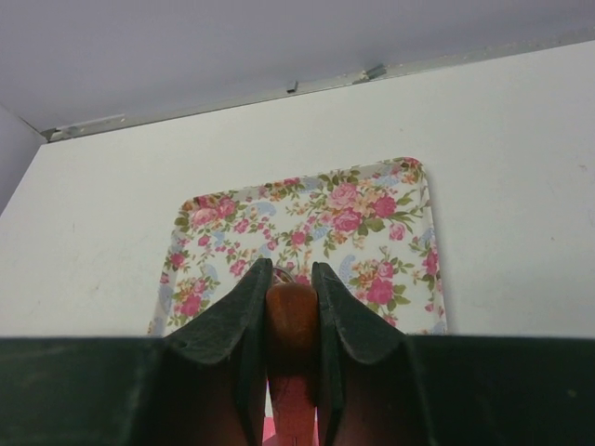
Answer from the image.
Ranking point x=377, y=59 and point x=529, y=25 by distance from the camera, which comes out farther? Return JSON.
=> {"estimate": "point x=377, y=59"}
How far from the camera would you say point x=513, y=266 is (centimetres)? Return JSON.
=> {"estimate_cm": 34}
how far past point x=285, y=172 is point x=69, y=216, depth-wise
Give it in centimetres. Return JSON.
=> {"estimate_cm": 11}
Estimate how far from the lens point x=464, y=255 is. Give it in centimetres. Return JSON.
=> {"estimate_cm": 36}
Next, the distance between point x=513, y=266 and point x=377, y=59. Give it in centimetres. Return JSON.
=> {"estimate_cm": 34}
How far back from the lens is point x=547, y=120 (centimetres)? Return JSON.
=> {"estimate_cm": 40}
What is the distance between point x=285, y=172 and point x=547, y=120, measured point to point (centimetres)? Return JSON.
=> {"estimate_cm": 28}
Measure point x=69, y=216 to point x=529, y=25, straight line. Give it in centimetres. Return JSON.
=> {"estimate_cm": 67}
